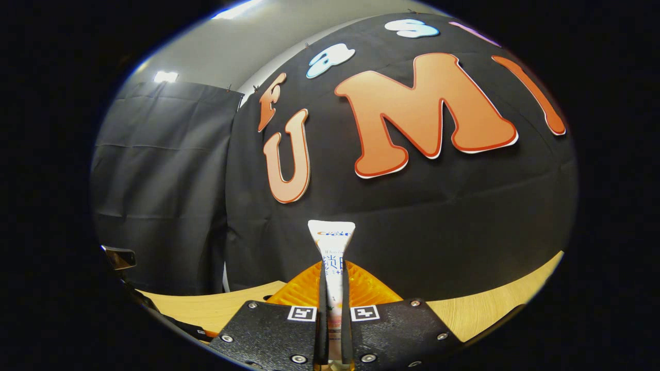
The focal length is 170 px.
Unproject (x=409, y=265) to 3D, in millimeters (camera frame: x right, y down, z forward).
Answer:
(153, 167, 275)

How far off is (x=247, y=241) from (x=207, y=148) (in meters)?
0.58

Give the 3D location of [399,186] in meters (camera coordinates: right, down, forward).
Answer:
(0.124, -0.010, 0.291)

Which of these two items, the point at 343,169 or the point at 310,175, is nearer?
the point at 343,169

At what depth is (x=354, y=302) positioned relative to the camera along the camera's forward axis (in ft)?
0.25

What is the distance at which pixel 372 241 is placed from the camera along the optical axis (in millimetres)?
330

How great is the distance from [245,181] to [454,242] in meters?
0.80

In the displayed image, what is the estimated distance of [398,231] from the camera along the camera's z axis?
0.966 ft

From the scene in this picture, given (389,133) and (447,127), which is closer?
(447,127)

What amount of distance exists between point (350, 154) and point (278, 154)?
312mm

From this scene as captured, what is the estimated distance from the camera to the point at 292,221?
497mm

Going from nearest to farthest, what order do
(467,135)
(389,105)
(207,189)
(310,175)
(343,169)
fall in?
1. (467,135)
2. (389,105)
3. (343,169)
4. (310,175)
5. (207,189)

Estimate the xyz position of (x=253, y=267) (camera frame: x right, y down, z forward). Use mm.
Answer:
(-346, 378, 598)

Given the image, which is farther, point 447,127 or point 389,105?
point 389,105

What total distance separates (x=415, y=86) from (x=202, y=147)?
0.95 metres

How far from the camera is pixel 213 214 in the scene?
62.3cm

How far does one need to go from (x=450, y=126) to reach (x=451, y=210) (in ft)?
0.55

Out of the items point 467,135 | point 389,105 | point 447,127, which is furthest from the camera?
point 389,105

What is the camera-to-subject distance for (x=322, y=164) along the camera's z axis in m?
0.41

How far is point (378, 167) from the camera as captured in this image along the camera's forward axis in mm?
316

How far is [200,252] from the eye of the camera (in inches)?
20.18

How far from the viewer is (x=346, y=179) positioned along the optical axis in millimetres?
368

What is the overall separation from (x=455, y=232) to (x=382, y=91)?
353mm
